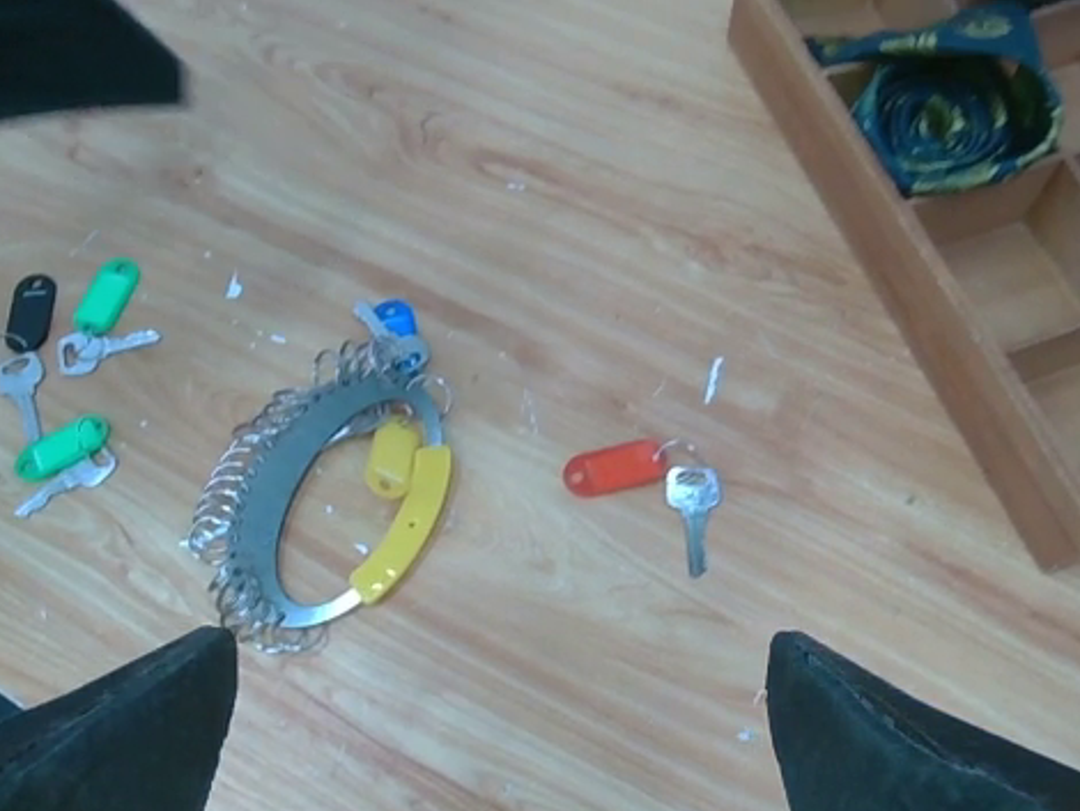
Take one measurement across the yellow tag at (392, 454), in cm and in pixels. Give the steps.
Actual span ≈ 3.9 cm
Edges: (382, 497), (402, 419)
Apparent span = √((402 − 382)² + (497 − 419)²) = 81 px
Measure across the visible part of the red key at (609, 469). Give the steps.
Actual span ≈ 4.7 cm
Edges: (566, 480), (665, 457)
Apparent span = √((665 − 566)² + (480 − 457)²) = 102 px
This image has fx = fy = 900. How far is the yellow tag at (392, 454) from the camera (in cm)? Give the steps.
Depth = focal length × actual span / apparent span = 900 × 3.9 / 81 = 43.3 cm
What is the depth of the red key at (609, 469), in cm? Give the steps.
Depth = focal length × actual span / apparent span = 900 × 4.7 / 102 = 41.5 cm
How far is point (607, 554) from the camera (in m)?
0.408
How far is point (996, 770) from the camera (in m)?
0.087
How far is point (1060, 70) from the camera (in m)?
0.481
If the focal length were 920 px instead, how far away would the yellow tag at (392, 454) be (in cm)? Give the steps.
Depth = focal length × actual span / apparent span = 920 × 3.9 / 81 = 44.3 cm
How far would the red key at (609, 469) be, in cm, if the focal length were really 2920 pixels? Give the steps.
Depth = focal length × actual span / apparent span = 2920 × 4.7 / 102 = 134.5 cm
